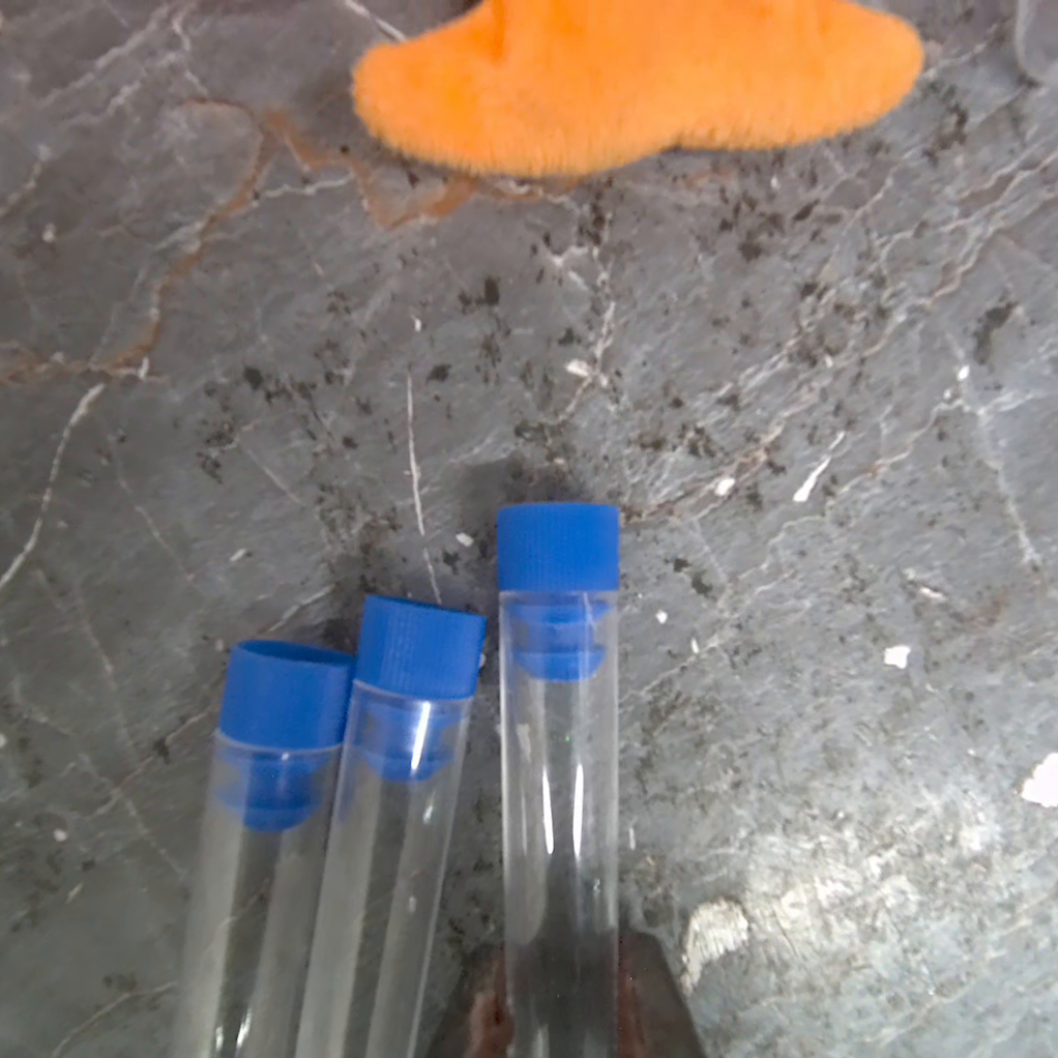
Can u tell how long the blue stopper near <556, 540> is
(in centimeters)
1.6 cm
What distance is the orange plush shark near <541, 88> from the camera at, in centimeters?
8.0 cm
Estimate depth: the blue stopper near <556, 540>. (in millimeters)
87 mm
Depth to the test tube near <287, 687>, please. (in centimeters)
8.6 cm
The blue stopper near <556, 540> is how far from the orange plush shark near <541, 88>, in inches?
1.9 in
